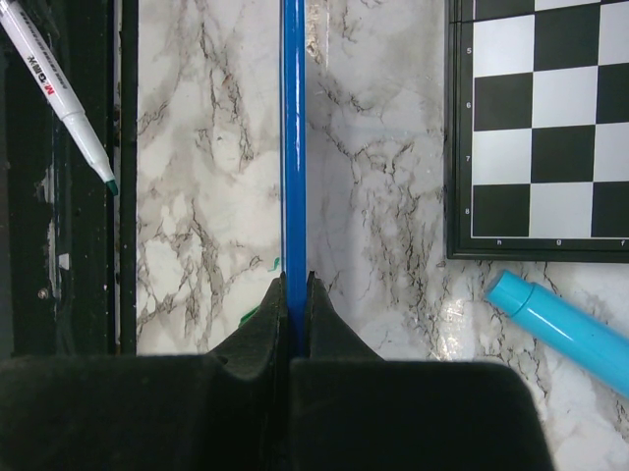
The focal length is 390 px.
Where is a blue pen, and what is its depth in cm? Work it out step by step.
Pixel: (571, 331)
Edge pixels: (554, 348), (579, 310)
Span in the image = √((579 − 554)² + (348 − 310)²) = 45 px
Real span ≈ 2.9 cm
Distance = focal length × real span / span in the image = 390 × 2.9 / 45 = 25.1 cm
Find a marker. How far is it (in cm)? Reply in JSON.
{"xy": [25, 36], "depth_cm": 14.7}
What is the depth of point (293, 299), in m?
0.12
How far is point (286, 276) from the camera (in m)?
0.12
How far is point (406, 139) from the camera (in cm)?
28.9
